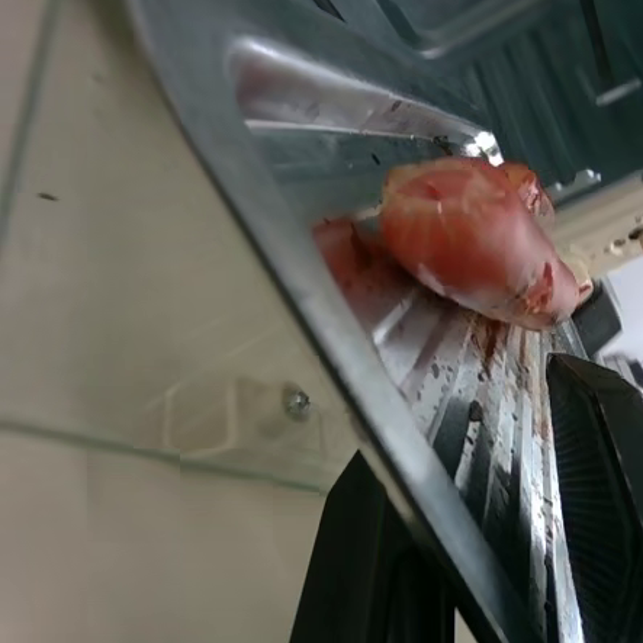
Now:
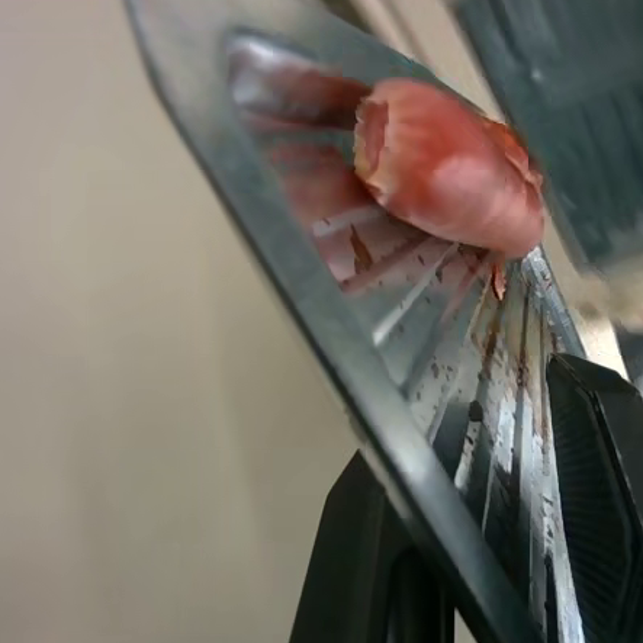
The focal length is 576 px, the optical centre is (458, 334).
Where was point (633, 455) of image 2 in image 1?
on the gripper
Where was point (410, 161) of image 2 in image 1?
moved
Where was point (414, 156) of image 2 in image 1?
moved
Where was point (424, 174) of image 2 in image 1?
moved
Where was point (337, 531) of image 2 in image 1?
on the gripper
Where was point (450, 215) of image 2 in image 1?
moved
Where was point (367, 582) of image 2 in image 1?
on the gripper
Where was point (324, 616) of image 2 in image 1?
on the gripper
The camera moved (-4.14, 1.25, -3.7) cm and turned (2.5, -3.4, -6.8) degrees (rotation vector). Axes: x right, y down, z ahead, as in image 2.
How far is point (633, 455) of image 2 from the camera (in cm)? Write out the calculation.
Match in image 1: it moves with the camera, so can't triangulate
Depth by eye: about 6.5 cm
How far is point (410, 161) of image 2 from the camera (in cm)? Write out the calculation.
Match in image 1: it moved, so can't triangulate
Depth by eye: about 7.3 cm
